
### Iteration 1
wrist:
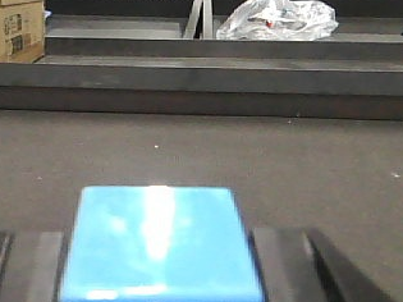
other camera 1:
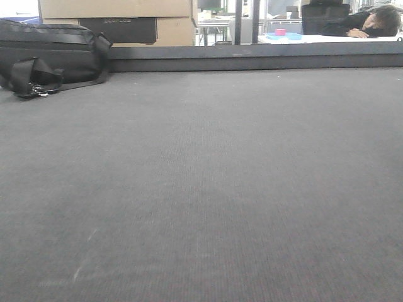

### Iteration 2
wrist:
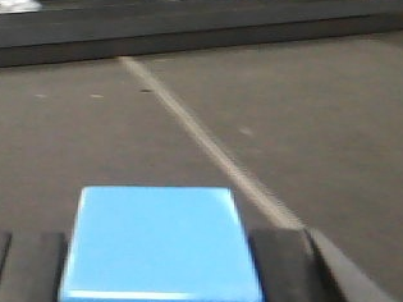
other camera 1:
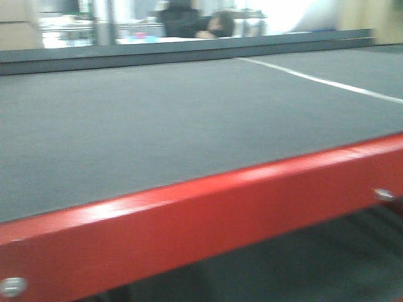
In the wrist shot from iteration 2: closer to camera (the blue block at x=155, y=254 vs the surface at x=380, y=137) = the blue block at x=155, y=254
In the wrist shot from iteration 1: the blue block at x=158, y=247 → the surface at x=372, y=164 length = 0.75 m
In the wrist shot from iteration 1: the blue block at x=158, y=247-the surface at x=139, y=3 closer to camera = the blue block at x=158, y=247
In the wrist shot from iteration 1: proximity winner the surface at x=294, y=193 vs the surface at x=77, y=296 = the surface at x=77, y=296
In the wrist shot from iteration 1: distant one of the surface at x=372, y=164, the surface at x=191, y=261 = the surface at x=372, y=164
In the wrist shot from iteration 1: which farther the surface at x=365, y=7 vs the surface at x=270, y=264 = the surface at x=365, y=7
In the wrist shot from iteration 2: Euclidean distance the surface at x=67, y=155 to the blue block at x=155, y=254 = 0.74 m
